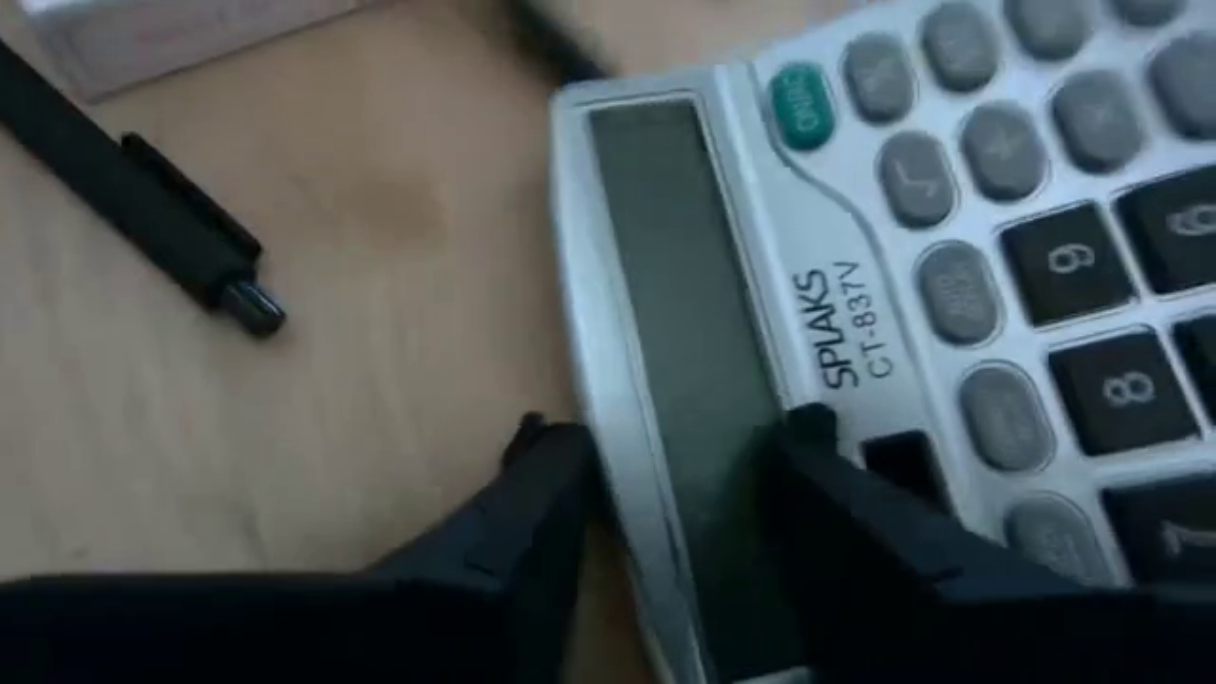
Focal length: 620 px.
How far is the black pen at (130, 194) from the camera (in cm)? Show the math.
Physical size: about 1.3 cm
Endpoints: (108, 220), (164, 156)
Apparent size = sqrt((164 - 108)^2 + (220 - 156)^2) = 85 px
Distance from the camera = focal length * physical size / apparent size = 620 * 1.3 / 85 = 9.5 cm
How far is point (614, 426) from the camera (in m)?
0.091
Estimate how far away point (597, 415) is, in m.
0.092
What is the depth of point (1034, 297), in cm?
8.9
